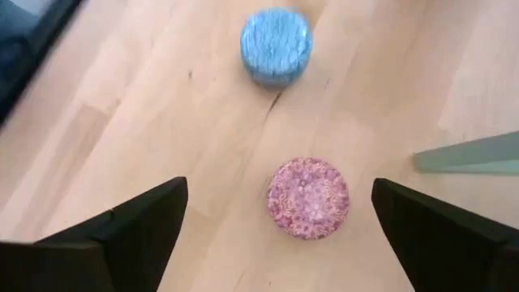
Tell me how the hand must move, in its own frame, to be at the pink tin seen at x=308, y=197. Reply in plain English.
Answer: It needs 2.7 cm right, 5.0 cm down and 7.6 cm forward.
